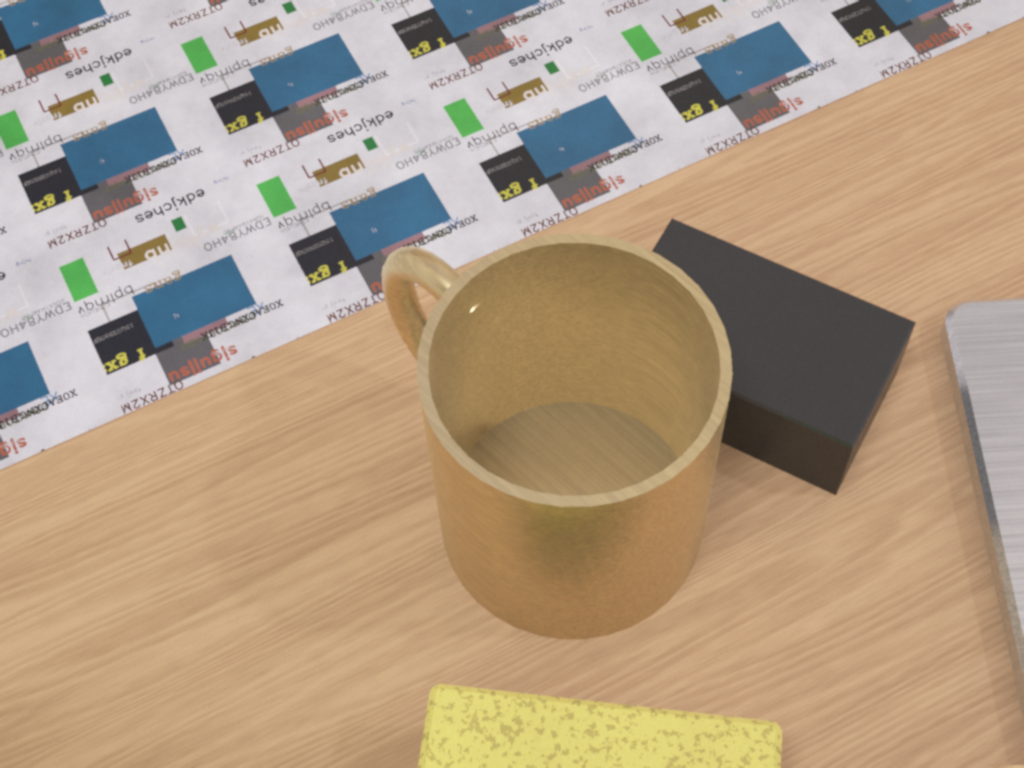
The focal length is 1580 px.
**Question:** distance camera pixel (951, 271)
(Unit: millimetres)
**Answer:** 530

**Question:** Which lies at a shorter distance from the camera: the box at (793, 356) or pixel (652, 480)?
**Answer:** pixel (652, 480)

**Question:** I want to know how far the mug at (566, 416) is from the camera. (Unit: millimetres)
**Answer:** 502

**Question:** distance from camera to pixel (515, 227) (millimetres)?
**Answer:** 1300

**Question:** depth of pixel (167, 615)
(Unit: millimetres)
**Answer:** 477

